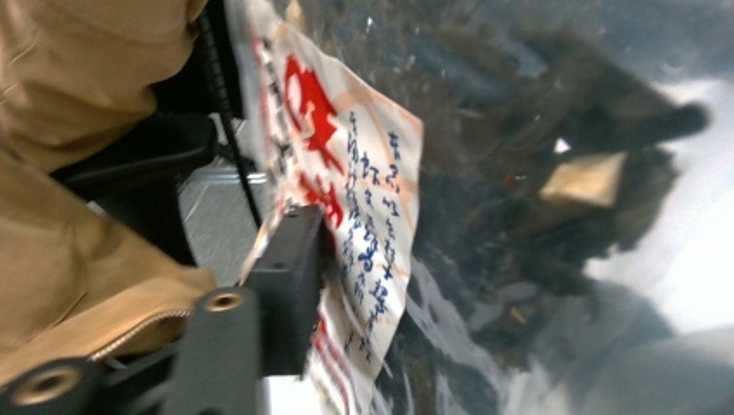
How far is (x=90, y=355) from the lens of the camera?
8.69 inches

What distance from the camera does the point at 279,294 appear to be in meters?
0.075

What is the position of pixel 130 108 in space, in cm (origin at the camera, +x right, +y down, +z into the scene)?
(-19.5, -8.2, 30.9)

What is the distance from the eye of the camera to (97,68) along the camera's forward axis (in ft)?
0.875

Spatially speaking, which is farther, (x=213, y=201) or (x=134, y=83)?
(x=213, y=201)

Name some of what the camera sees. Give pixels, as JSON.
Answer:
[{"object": "bag", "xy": [373, 194]}]

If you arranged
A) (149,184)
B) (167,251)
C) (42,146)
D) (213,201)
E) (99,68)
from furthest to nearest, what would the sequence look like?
(213,201) > (167,251) > (149,184) > (42,146) > (99,68)

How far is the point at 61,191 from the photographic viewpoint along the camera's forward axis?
0.321m

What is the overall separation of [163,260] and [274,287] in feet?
1.132

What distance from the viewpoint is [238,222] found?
127.6 cm

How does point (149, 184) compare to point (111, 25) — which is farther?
point (149, 184)

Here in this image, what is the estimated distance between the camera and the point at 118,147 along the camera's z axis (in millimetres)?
351

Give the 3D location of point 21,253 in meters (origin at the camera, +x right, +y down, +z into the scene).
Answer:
(-0.248, 0.033, 0.269)

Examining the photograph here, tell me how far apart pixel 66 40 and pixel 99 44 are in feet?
0.061

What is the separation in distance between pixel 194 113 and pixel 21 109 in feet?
0.445

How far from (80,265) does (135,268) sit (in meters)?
0.046

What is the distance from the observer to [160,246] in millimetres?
418

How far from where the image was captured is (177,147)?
0.352m
